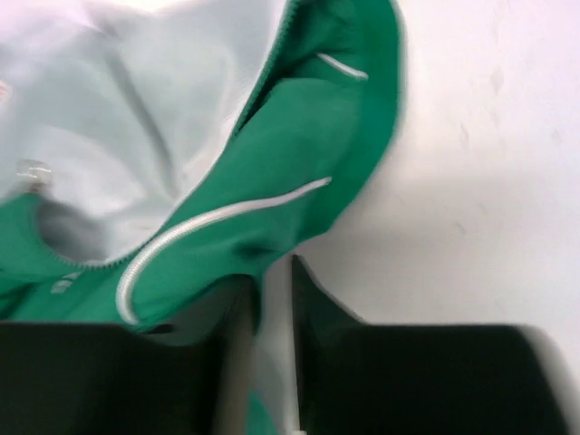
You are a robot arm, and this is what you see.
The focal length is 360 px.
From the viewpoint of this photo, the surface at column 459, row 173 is 26.9 cm away.
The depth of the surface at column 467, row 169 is 26.8 cm.
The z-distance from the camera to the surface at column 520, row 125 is 25.6 cm.
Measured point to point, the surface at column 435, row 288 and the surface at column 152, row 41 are 29.3 cm apart.
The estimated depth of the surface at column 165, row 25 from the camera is 26.0 cm.
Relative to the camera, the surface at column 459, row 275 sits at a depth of 28.5 cm.
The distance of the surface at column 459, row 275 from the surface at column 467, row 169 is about 8.5 cm.
